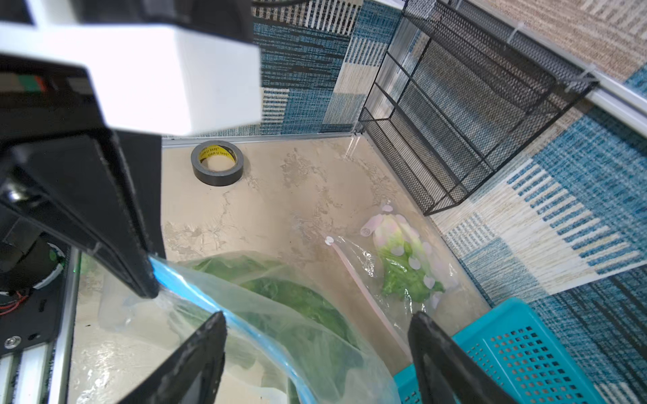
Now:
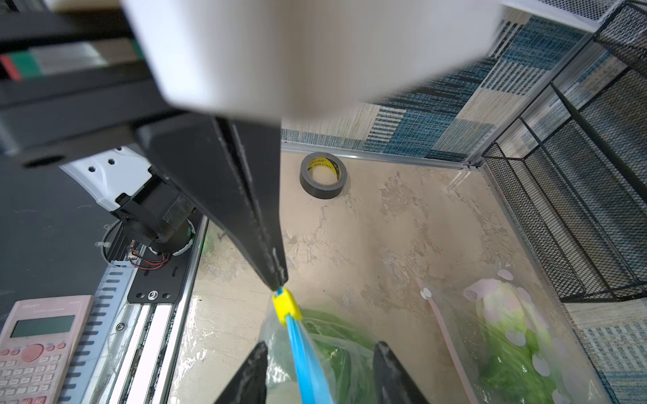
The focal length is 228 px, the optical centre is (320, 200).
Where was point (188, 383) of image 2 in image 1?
out of view
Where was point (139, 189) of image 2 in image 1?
out of view
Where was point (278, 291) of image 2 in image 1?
moved
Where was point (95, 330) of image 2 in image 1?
out of view
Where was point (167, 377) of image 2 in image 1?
out of view
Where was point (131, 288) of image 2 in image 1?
out of view
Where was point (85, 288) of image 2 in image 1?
out of view
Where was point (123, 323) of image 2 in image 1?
out of view
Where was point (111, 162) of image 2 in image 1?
out of view
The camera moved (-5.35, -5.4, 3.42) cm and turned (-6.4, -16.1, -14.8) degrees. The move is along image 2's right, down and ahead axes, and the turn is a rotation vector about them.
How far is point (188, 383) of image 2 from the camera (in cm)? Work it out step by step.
Match in image 1: out of view, so can't triangulate
Depth ≈ 30.4 cm
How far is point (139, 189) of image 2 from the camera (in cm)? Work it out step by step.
Match in image 1: out of view, so can't triangulate
Depth ≈ 24.8 cm
